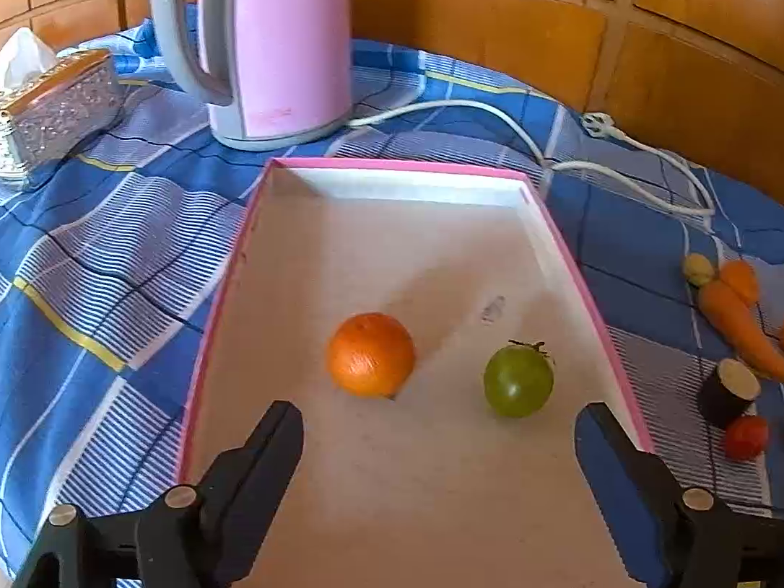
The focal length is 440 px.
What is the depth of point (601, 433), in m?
0.10
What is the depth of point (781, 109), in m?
0.39
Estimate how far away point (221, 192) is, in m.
0.31
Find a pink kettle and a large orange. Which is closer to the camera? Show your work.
Pink kettle: pixel (274, 75), depth ≈ 31.4 cm
Large orange: pixel (370, 356), depth ≈ 18.0 cm
Depths: 18.0 < 31.4
Closer to the camera: large orange
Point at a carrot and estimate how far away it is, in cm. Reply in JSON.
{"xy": [720, 303], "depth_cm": 26.9}
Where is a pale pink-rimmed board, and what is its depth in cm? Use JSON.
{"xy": [439, 547], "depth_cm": 15.4}
